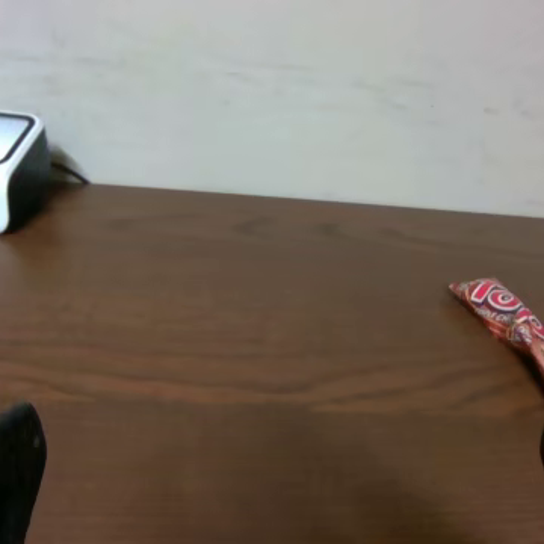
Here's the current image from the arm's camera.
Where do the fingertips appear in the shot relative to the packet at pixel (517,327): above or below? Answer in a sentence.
In the shot, the fingertips are below the packet at pixel (517,327).
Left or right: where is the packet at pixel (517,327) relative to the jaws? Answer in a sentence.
The packet at pixel (517,327) lies to the gripper's right.
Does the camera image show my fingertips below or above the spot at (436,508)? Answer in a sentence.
The fingertips appear above the spot at (436,508) in the camera image.
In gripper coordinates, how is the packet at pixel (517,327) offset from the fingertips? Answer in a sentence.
The fingertips will meet the packet at pixel (517,327) after a gripper-frame move of 183 millimeters right, 132 millimeters down and 265 millimeters forward.
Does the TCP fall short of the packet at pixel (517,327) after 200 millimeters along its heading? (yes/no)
yes
